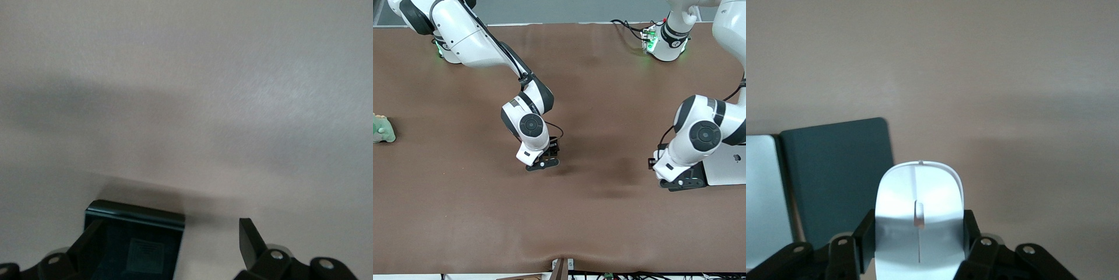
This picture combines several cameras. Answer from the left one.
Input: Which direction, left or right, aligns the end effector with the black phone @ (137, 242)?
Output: left
